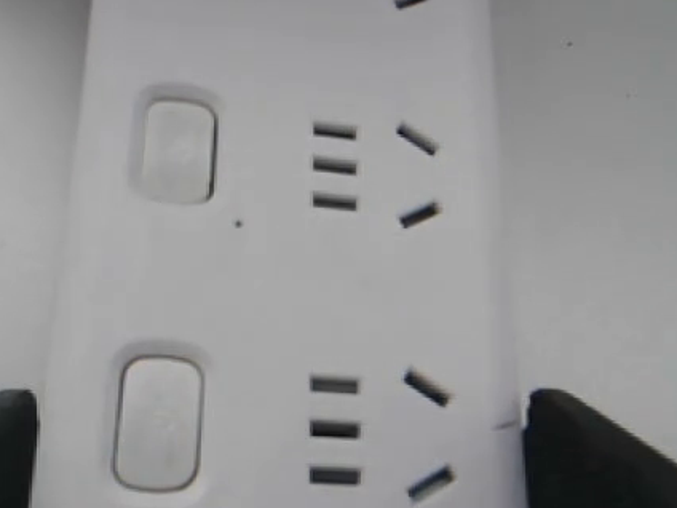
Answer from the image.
The distance between the lens and pixel [240, 408] is 110 mm.
In camera coordinates, pixel [155, 435] has a depth of 106 mm.
Between pixel [569, 7] and pixel [158, 310], the one more in the foreground is pixel [158, 310].
